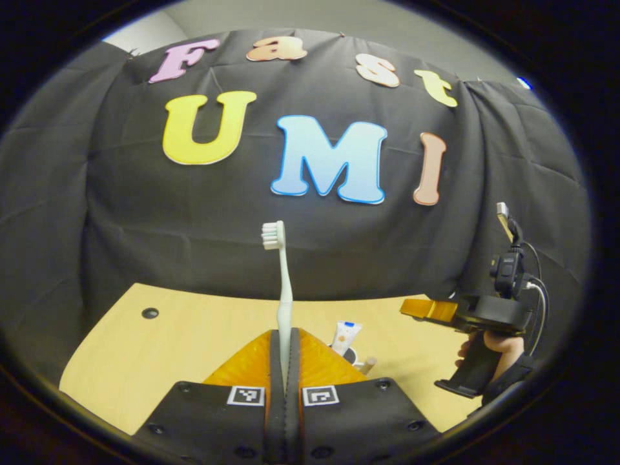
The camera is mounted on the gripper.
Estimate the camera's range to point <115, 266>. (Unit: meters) 0.576 m.
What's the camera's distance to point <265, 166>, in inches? 26.0 in.
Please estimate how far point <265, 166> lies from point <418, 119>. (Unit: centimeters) 71.4 cm.
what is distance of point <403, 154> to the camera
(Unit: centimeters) 69.7 cm.
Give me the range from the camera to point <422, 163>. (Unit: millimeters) 714 mm.
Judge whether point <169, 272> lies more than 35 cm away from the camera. Yes.
